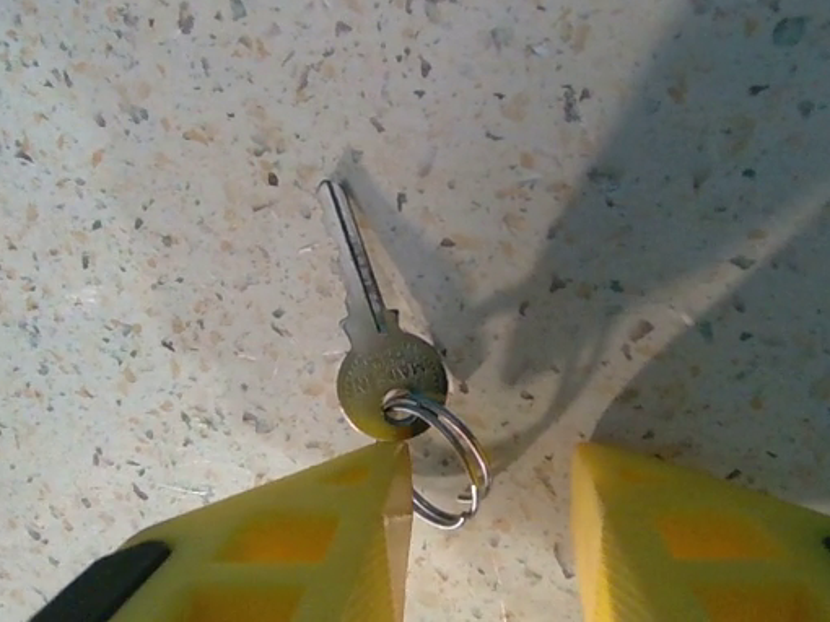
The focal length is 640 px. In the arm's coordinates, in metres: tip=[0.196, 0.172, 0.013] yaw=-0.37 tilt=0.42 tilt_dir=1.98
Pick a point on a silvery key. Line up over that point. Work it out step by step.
Silvery key: pixel (384, 375)
Going straight down, the gripper lands at: (492, 466)
Gap right in the image ≈ -0.015 m
Gap up in the image ≈ 0.014 m
Image right, in the arm's axes = (cos(yaw), sin(yaw)) = (cos(-0.37), sin(-0.37)) = (0.932, -0.362)
Image up, in the arm's axes = (-sin(yaw), cos(yaw)) = (0.362, 0.932)
Move = gap right × image right + gap up × image up = -0.015 × (0.932, -0.362) + 0.014 × (0.362, 0.932) = (-0.009, 0.018) m
New position = tip + move = (0.196, 0.172) + (-0.009, 0.018) = (0.187, 0.190) m
Distance to move = √((-0.009)² + 0.018²) = 0.02012 m
Lined up before the move (within 0.02 m)? 0.02012 ≥ 0.02, so no
